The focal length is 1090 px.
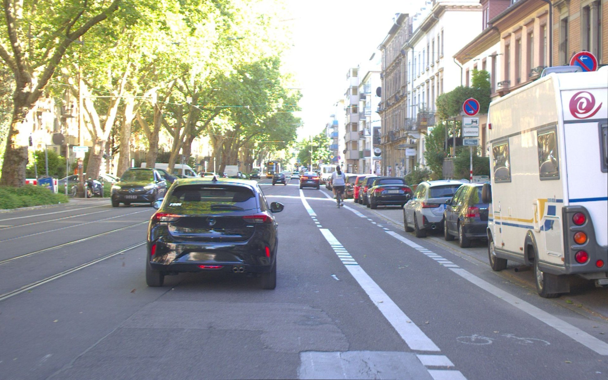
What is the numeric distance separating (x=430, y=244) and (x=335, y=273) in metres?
8.41

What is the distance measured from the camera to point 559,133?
12783mm

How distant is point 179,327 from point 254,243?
2.94m

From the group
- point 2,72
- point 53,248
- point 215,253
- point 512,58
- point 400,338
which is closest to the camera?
point 400,338

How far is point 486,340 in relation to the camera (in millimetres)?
10350

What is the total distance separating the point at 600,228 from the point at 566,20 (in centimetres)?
2913

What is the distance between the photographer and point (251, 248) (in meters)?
13.2

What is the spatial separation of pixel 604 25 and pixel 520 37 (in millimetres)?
13495

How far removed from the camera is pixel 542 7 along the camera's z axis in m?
43.5

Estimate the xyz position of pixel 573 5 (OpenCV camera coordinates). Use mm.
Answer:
(9716, -6400, 38749)

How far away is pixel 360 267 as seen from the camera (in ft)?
59.8

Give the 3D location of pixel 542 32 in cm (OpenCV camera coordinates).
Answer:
(983, -625, 4434)

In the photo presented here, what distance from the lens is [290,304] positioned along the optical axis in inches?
505

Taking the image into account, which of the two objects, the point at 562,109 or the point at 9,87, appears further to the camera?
the point at 9,87

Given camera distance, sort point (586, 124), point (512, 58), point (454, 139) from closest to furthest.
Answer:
point (586, 124) < point (512, 58) < point (454, 139)

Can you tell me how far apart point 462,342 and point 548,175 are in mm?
4087

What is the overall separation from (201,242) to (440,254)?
9294mm

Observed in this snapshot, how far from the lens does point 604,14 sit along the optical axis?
1380 inches

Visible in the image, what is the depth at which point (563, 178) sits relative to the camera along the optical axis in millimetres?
12708

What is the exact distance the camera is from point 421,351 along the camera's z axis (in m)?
9.58

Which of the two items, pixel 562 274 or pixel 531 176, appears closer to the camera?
pixel 562 274

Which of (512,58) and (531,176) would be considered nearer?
(531,176)

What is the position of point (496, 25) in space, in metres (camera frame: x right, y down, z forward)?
(10.11, -8.32, 56.39)
